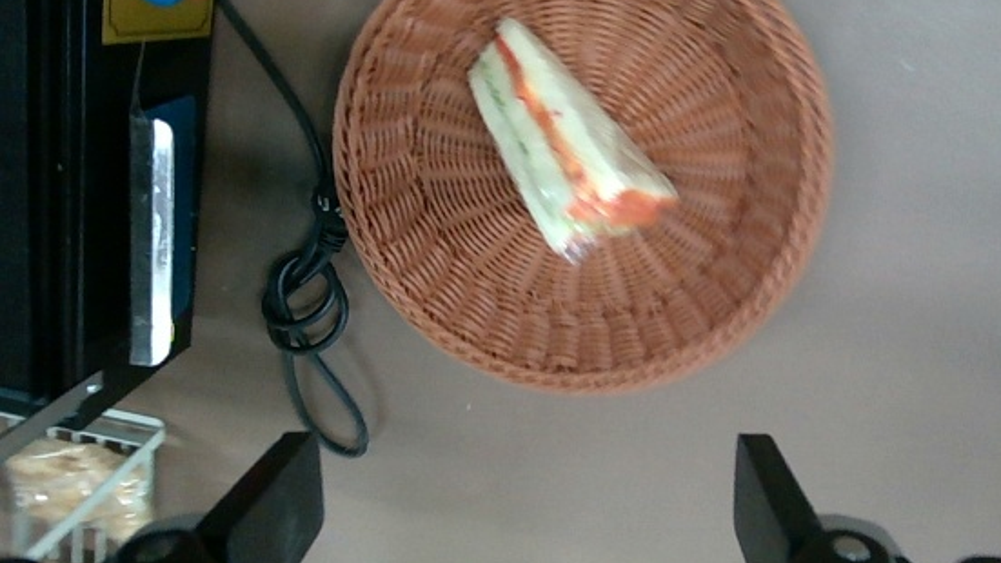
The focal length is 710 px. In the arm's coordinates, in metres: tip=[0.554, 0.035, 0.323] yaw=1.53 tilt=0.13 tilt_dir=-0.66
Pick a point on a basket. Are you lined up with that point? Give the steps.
Basket: at (743, 46)
Where the gripper would land: (587, 222)
Gap right in the picture: about 0.086 m
Gap up in the picture: about 0.082 m
Picture right, in the arm's axes = (cos(yaw), sin(yaw)) = (cos(1.53), sin(1.53)) = (0.041, 0.999)
Picture up, in the arm's axes = (-sin(yaw), cos(yaw)) = (-0.999, 0.041)
Move = gap right * picture right + gap up * picture up = 0.086 * (0.041, 0.999) + 0.082 * (-0.999, 0.041) = (-0.078, 0.089) m
New position = tip + move = (0.554, 0.035) + (-0.078, 0.089) = (0.476, 0.124) m
Length of the move = sqrt((-0.078)^2 + 0.089^2) = 0.118 m
Lined up (within 0.02 m)? 0.118 >= 0.02, so no
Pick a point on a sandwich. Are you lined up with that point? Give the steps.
Sandwich: at (567, 158)
Where the gripper would land: (587, 222)
Gap right in the picture: about -0.011 m
Gap up in the picture: about 0.029 m
Picture right, in the arm's axes = (cos(yaw), sin(yaw)) = (cos(1.53), sin(1.53)) = (0.041, 0.999)
Picture up, in the arm's axes = (-sin(yaw), cos(yaw)) = (-0.999, 0.041)
Move = gap right * picture right + gap up * picture up = -0.011 * (0.041, 0.999) + 0.029 * (-0.999, 0.041) = (-0.029, -0.010) m
New position = tip + move = (0.554, 0.035) + (-0.029, -0.010) = (0.525, 0.025) m
Length of the move = sqrt((-0.029)^2 + (-0.010)^2) = 0.031 m
Lined up (within 0.02 m)? 0.031 >= 0.02, so no
